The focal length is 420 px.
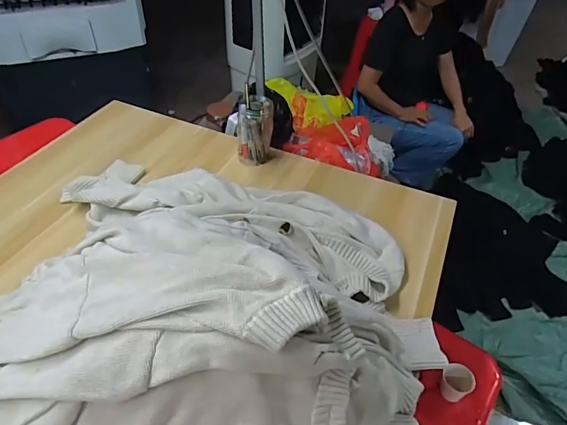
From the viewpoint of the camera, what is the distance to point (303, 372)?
1.523 feet

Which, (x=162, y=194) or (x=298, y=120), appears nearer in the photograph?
(x=162, y=194)

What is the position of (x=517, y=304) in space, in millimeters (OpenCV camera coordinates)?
(898, 353, 1627)

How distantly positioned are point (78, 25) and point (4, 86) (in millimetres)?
418

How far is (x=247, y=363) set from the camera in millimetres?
453

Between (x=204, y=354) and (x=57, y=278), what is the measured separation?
25.9 cm

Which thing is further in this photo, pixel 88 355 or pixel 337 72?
pixel 337 72

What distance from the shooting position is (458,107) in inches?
73.69

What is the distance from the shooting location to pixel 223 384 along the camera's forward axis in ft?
1.520

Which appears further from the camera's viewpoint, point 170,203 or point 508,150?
point 508,150

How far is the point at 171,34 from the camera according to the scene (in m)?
2.284

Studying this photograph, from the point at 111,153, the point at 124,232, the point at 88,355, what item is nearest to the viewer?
the point at 88,355

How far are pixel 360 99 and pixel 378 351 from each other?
1.492 metres

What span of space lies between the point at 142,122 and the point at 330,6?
5.238 feet

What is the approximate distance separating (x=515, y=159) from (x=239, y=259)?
2.247 m

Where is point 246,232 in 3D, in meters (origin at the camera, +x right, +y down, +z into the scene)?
(-0.056, 0.030, 0.638)

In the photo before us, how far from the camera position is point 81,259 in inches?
22.12

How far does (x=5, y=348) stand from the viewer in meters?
0.556

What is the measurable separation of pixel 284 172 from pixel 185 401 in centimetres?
68.6

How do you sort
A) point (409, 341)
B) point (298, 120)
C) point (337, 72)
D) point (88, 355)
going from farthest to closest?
point (337, 72)
point (298, 120)
point (409, 341)
point (88, 355)

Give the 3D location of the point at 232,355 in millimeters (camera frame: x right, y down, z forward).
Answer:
(-55, 153, 452)

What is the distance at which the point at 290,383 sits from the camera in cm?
48.9

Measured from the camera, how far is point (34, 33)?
1803 mm
